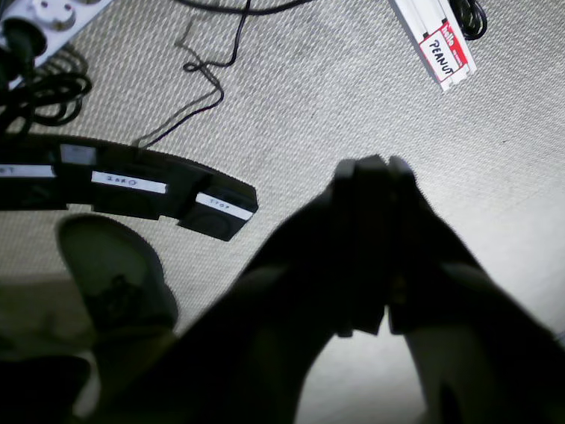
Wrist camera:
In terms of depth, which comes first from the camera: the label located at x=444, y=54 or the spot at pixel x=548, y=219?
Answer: I'd say the label located at x=444, y=54.
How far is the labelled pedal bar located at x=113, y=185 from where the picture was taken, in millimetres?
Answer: Looks like 721 mm.
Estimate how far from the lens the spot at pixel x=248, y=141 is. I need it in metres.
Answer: Estimated at 0.740 m.
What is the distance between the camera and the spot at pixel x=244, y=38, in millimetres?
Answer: Looks like 619 mm.
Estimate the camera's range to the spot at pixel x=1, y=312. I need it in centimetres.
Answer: Around 94.7 cm.
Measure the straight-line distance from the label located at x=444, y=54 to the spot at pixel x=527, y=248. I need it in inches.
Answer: ~25.3 in
